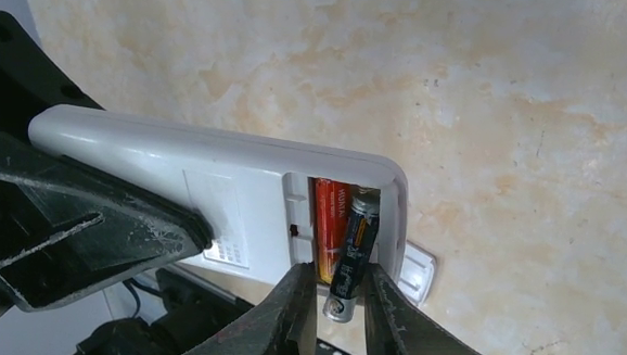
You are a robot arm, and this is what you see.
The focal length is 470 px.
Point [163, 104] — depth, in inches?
roughly 19.1 in
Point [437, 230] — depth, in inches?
roughly 12.5 in
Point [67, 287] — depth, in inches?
roughly 7.1 in
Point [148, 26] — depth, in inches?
roughly 17.8 in
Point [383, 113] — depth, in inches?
roughly 12.4 in
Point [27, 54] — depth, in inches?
roughly 7.5 in
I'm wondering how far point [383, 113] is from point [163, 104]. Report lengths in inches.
roughly 10.3 in
